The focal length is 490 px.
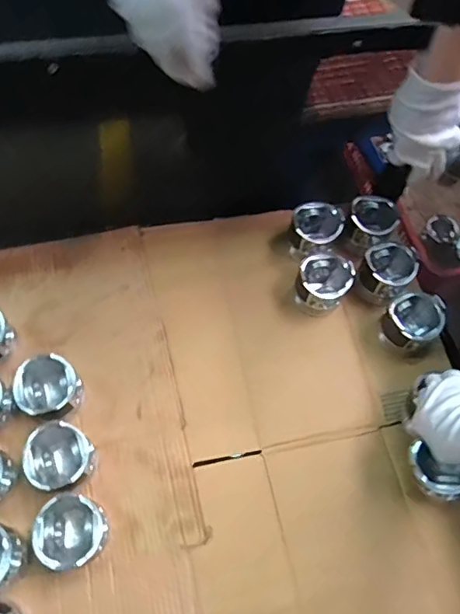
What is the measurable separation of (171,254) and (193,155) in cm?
55.8

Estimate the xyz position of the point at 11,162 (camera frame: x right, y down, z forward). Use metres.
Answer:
(-0.611, -0.405, 1.372)

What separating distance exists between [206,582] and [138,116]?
109.1cm

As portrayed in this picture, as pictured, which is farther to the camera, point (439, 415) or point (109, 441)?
point (109, 441)

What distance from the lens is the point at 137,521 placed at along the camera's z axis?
0.673m

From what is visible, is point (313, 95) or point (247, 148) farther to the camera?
point (247, 148)

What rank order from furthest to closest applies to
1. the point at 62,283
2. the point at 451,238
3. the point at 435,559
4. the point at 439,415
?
the point at 451,238, the point at 62,283, the point at 435,559, the point at 439,415

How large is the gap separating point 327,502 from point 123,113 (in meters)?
1.071

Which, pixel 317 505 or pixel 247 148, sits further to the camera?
pixel 247 148

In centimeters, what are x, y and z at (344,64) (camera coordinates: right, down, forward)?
(19.4, -41.0, 83.0)

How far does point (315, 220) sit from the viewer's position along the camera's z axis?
834mm

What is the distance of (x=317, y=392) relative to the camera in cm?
76.6

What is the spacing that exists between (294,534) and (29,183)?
1.178 m

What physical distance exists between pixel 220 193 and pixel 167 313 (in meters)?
0.615

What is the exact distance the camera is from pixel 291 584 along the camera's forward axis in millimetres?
659

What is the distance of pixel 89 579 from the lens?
25.26 inches

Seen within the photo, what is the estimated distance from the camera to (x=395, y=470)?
708mm

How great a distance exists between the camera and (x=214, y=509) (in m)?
0.686

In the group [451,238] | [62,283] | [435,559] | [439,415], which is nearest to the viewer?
[439,415]

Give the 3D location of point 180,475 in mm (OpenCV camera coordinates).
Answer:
(-70, 239, 698)

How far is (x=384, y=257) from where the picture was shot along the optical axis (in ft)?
2.629

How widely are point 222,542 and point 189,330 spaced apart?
0.310 meters

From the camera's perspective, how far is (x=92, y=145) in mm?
1348
